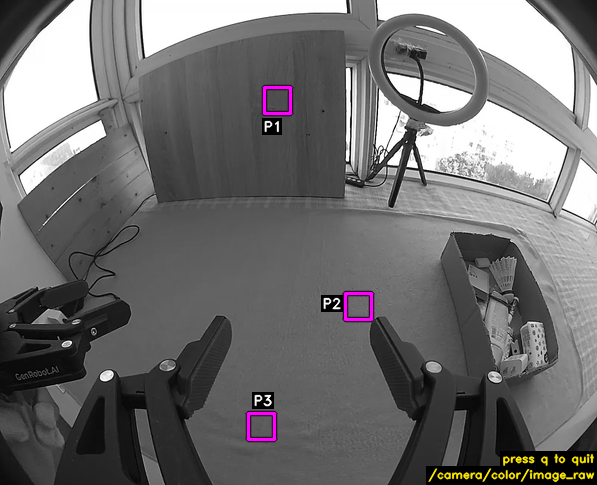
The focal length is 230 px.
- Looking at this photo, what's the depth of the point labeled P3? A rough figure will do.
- 22 centimeters.
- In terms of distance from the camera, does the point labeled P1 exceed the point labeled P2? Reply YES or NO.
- YES.
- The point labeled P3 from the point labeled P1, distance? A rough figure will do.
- 58 centimeters.
